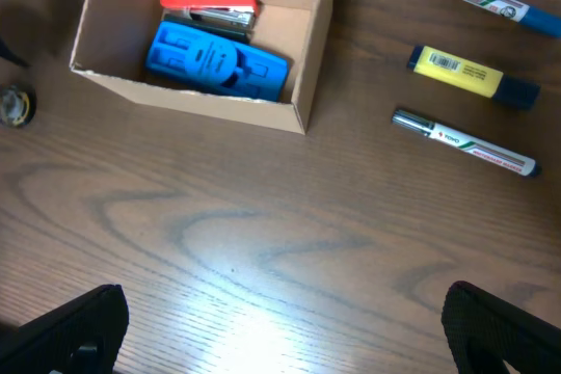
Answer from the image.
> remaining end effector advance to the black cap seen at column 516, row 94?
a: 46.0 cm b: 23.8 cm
b
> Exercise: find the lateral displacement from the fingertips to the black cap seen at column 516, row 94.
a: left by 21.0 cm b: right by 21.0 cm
b
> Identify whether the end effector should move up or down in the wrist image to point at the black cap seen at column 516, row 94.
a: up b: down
a
